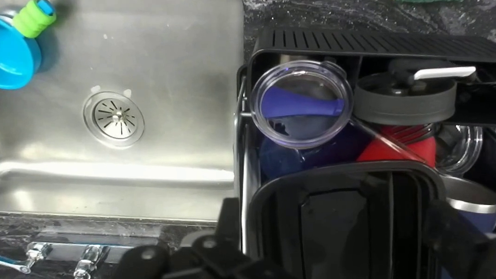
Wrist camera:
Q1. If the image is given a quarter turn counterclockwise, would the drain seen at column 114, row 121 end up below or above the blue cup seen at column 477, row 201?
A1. below

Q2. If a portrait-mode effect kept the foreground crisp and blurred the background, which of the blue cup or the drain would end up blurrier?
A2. the drain

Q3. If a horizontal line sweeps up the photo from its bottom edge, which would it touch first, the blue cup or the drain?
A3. the blue cup

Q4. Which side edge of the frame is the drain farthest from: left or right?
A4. right

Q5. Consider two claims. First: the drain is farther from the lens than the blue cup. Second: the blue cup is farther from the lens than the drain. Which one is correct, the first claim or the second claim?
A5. the first claim

